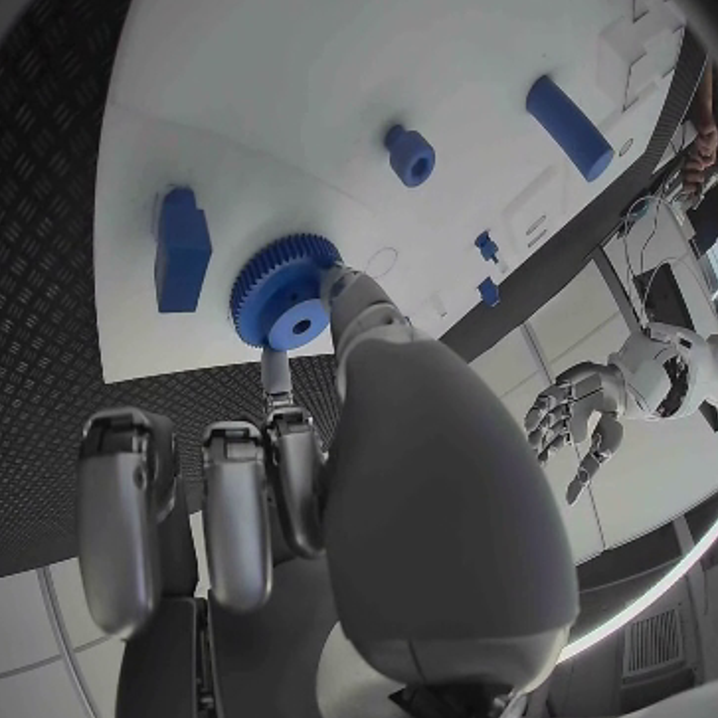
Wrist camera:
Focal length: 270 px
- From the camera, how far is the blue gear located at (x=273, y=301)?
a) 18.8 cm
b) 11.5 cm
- b)
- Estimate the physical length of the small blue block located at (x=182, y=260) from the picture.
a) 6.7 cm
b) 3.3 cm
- b)
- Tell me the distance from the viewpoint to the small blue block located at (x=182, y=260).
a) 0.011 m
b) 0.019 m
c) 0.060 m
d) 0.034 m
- c)
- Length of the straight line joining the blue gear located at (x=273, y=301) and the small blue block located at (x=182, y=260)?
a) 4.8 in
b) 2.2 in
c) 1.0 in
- b)
